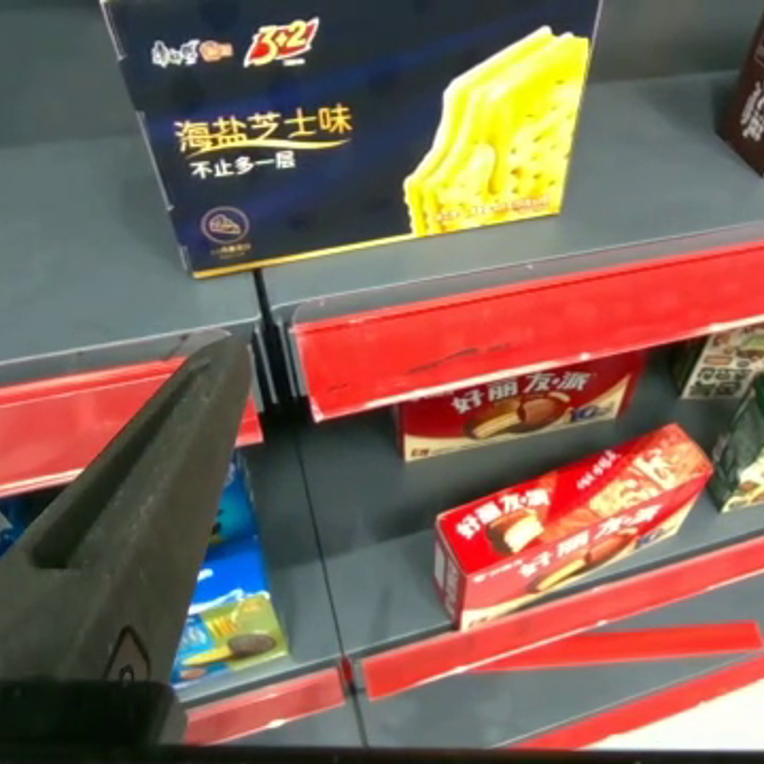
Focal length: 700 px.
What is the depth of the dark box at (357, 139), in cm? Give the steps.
True size ≈ 16.5 cm
Endpoints: (145, 139), (574, 139)
Apparent size = 574 − 145 = 429 px
Distance from the camera = focal length × true size / apparent size = 700 × 16.5 / 429 = 26.9 cm
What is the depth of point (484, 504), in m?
0.594
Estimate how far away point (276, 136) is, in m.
0.255
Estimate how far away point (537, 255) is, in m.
0.309
